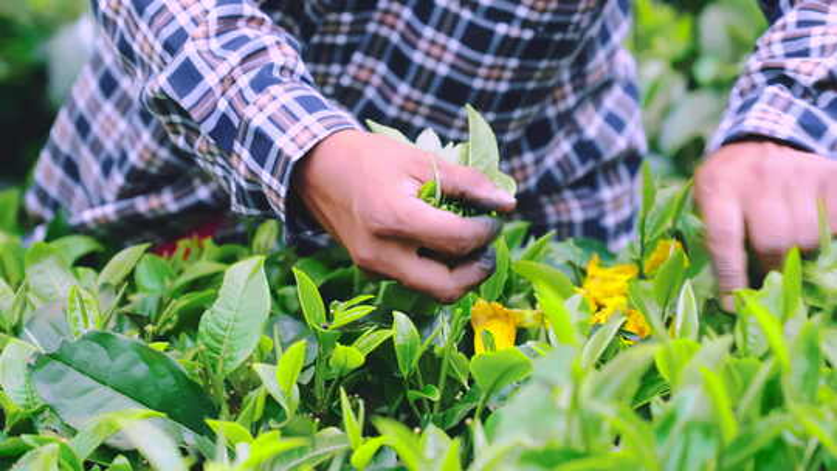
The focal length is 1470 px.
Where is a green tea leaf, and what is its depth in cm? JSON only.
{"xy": [118, 381], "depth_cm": 89.0}
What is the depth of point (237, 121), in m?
1.03
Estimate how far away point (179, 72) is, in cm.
105.1
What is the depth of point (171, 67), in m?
1.06
